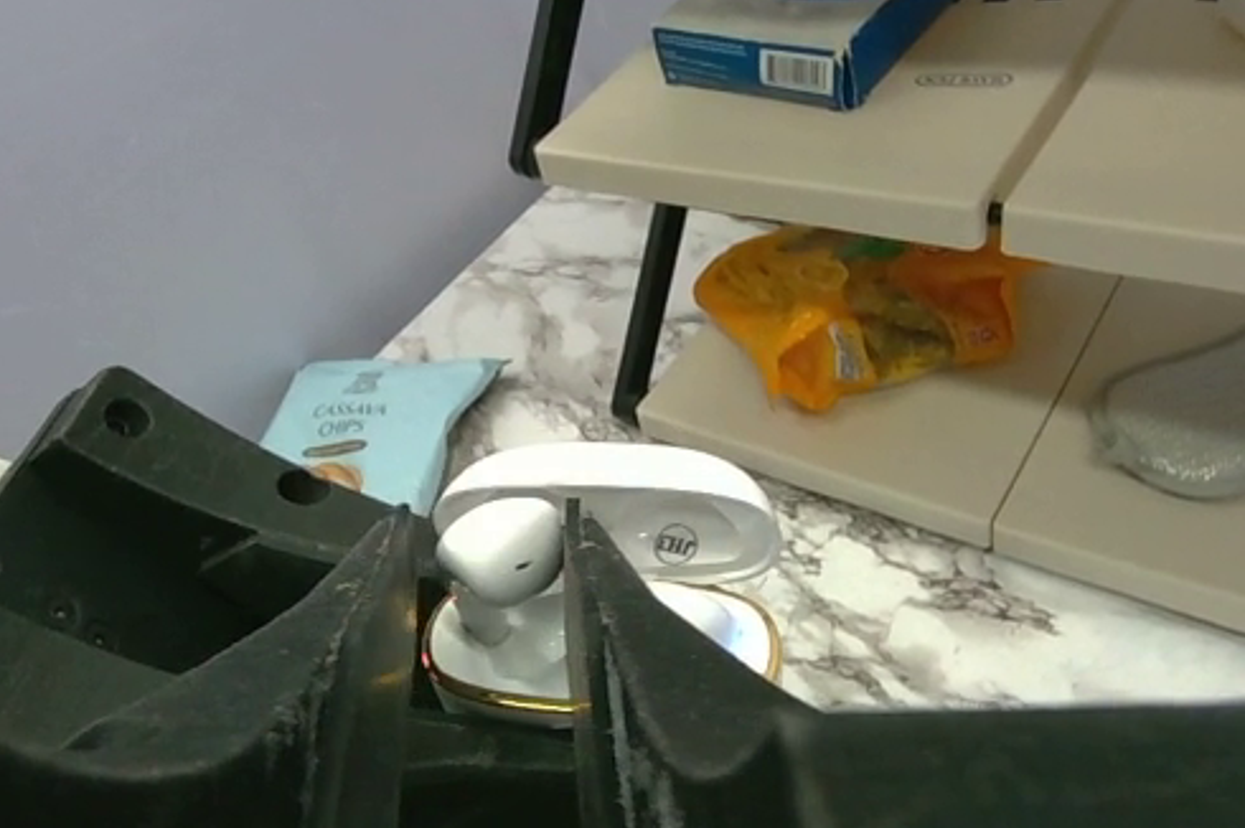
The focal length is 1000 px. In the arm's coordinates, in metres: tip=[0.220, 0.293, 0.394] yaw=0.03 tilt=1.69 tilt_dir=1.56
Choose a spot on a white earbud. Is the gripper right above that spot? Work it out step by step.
White earbud: at (501, 542)
Going straight down, the gripper lands at: (494, 554)
Gap right in the image ≈ 0.002 m
Gap up in the image ≈ 0.000 m
Image right, in the arm's axes = (cos(yaw), sin(yaw)) = (cos(0.03), sin(0.03)) = (1.000, 0.030)
Image up, in the arm's axes = (-sin(yaw), cos(yaw)) = (-0.030, 1.000)
Move = gap right · image right + gap up · image up = 0.002 · (1.000, 0.030) + 0.000 · (-0.030, 1.000) = (0.002, 0.000) m
New position = tip + move = (0.220, 0.293) + (0.002, 0.000) = (0.222, 0.293) m
Distance to move = √(0.002² + 0.000²) = 0.002 m
Lined up (within 0.02 m)? 0.002 < 0.02, so yes
